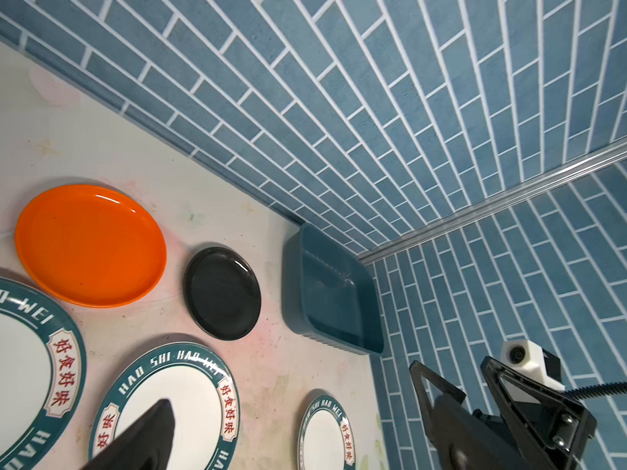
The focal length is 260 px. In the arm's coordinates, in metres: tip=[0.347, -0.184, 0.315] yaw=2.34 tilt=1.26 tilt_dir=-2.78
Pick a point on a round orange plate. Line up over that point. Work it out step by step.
Round orange plate: at (90, 243)
Where the gripper would land: (65, 428)
Offset right in the image ~ -0.048 m (as if seen from straight overhead; perspective puts the point's pixel right of the landing spot)
Offset up in the image ~ 0.180 m
Image right, in the arm's axes = (cos(yaw), sin(yaw)) = (cos(2.34), sin(2.34)) = (-0.696, 0.718)
Image up, in the arm's axes = (-sin(yaw), cos(yaw)) = (-0.718, -0.696)
Move = offset right * image right + offset up * image up = -0.048 * (-0.696, 0.718) + 0.180 * (-0.718, -0.696) = (-0.096, -0.160) m
Goal = tip + move = (0.347, -0.184) + (-0.096, -0.160) = (0.251, -0.344) m
Distance to move = sqrt((-0.096)**2 + (-0.160)**2) = 0.187 m
Lined up before the move (within 0.02 m)? 0.187 >= 0.02, so no
